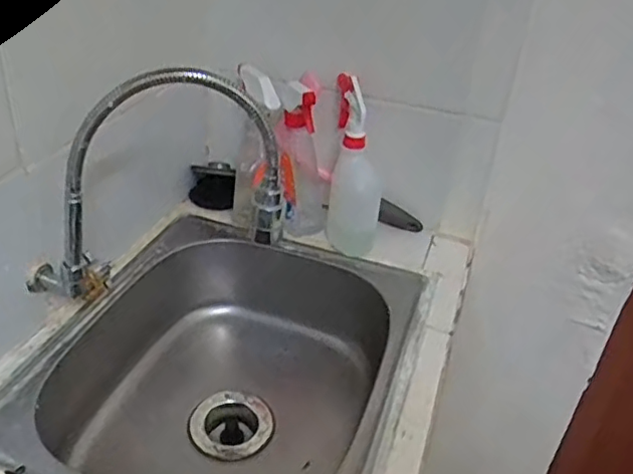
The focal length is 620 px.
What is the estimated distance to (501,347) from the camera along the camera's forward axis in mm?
1078

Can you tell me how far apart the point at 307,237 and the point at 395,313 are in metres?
0.199

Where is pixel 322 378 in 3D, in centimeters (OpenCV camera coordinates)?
(0.8, 21.4, 93.9)

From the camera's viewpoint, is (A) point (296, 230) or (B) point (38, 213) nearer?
(B) point (38, 213)

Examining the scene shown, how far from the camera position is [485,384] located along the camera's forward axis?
1.141m

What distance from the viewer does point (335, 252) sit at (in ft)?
2.970

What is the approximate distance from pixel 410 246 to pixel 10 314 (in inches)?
21.86

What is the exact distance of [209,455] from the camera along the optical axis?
2.544 ft

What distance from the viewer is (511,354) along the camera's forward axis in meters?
1.076

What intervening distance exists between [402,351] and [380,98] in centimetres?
37.8

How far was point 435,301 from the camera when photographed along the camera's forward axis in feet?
2.751

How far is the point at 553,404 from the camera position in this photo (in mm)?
1106

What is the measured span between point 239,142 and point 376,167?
0.719 feet

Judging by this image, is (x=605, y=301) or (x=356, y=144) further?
(x=605, y=301)

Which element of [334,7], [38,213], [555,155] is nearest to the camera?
[38,213]

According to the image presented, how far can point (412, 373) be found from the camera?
0.717 m

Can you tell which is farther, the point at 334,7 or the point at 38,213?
the point at 334,7

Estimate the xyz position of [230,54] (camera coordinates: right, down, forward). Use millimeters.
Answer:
(-137, -290, 985)

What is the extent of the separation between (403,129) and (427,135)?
0.124ft

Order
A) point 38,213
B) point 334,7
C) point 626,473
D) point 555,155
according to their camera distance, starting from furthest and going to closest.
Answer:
point 626,473 > point 555,155 > point 334,7 > point 38,213

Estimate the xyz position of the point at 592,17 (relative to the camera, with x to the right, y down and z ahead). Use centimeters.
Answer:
(29.1, -23.1, 65.2)

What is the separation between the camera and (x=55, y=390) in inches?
29.79

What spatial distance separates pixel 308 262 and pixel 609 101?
0.449 meters
